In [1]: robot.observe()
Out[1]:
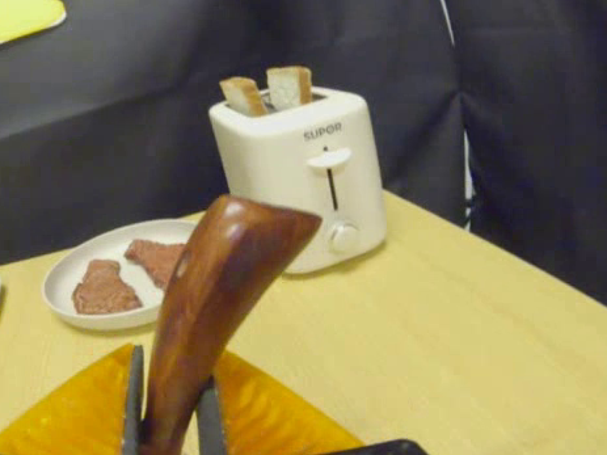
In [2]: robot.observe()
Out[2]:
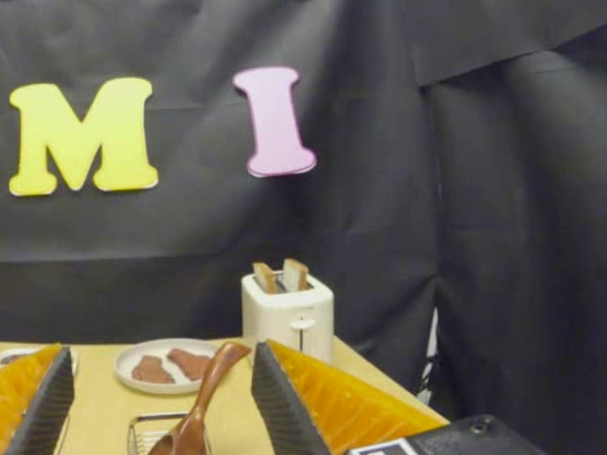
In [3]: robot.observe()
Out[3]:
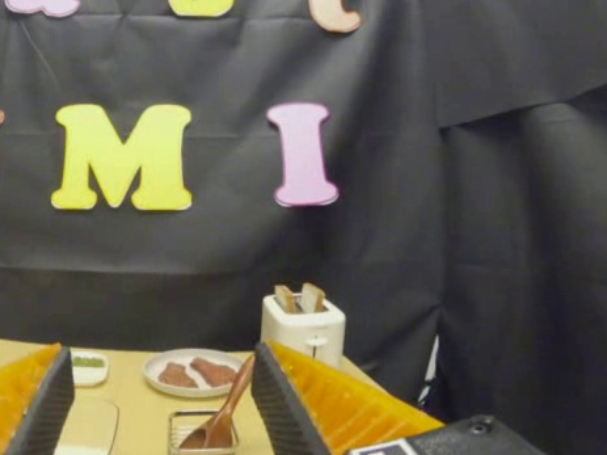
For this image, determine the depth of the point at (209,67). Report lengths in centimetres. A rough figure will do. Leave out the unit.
105
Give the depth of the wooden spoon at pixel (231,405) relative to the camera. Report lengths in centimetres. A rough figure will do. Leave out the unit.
46
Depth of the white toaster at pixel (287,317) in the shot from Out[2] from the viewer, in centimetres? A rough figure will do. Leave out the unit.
62
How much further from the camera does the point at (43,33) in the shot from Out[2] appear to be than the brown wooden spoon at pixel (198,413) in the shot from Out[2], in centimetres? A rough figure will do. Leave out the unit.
41
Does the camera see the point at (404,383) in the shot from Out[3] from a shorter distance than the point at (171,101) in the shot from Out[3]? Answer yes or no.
no
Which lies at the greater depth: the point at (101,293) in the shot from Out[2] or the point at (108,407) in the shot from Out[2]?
point at (101,293) in the shot from Out[2]
